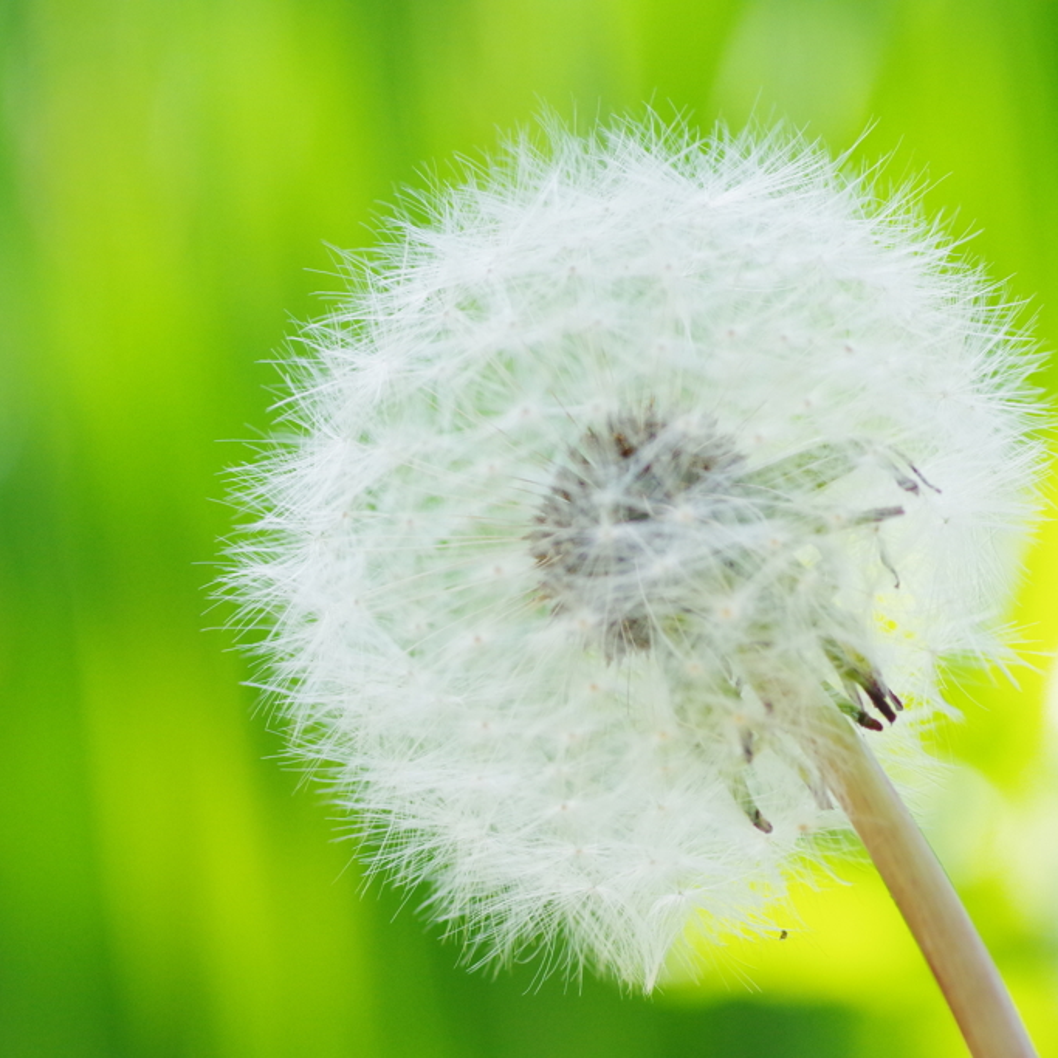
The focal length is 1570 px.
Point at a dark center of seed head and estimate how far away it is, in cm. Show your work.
Location: (625, 519)
Opposite edges: (577, 611), (668, 420)
Apparent size = √((668 - 577)² + (611 - 420)²) = 212 px
Physical size ≈ 1.0 cm
Distance = focal length × physical size / apparent size = 1570 × 1.0 / 212 = 7.4 cm
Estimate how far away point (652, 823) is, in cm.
8.3
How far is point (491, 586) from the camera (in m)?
0.082
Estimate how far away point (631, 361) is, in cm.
8.0
